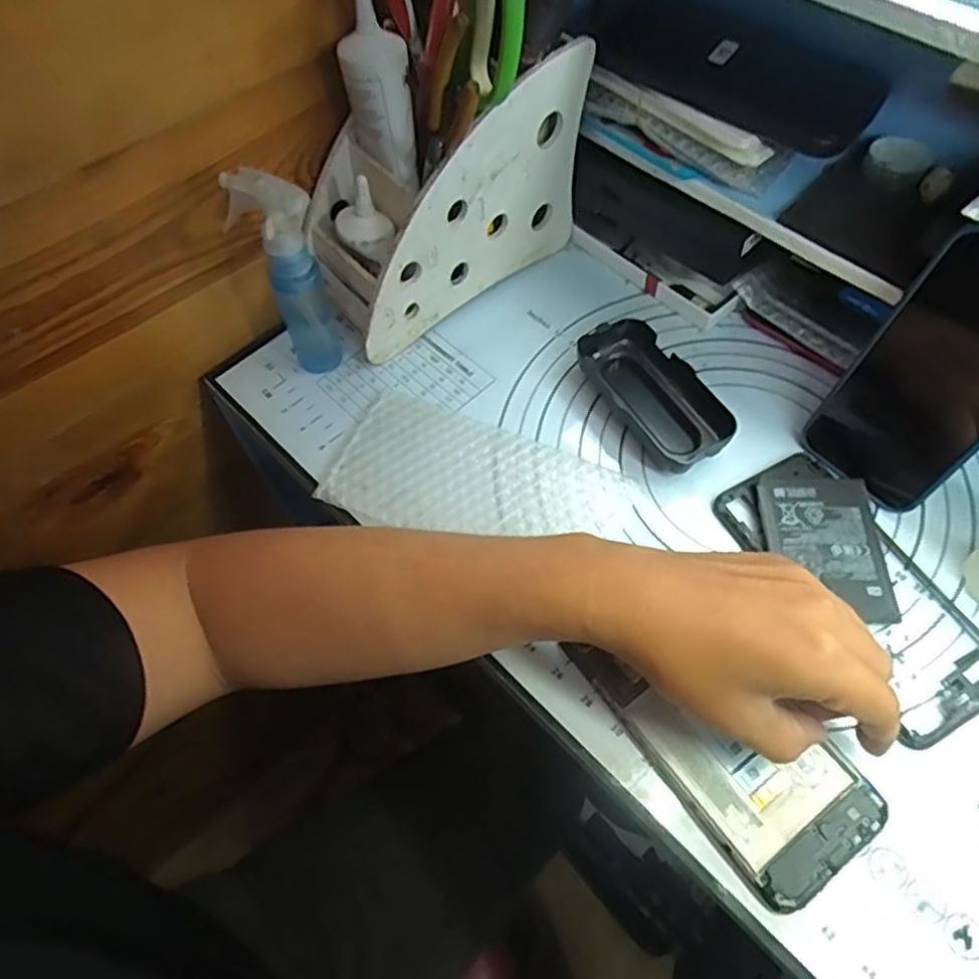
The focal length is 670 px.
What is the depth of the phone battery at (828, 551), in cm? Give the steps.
Edge pixels: (828, 477), (868, 625)
Actual size ≈ 8.5 cm
Size in pixels = √((868 − 828)² + (625 − 477)²) = 153 px
Depth = focal length × actual size ÷ size in pixels = 670 × 8.5 ÷ 153 = 37.2 cm
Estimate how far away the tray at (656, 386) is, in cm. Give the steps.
Edge pixels: (601, 324), (709, 457)
Actual size ≈ 10.7 cm
Size in pixels = √((709 − 601)² + (457 − 324)²) = 171 px
Depth = focal length × actual size ÷ size in pixels = 670 × 10.7 ÷ 171 = 41.9 cm
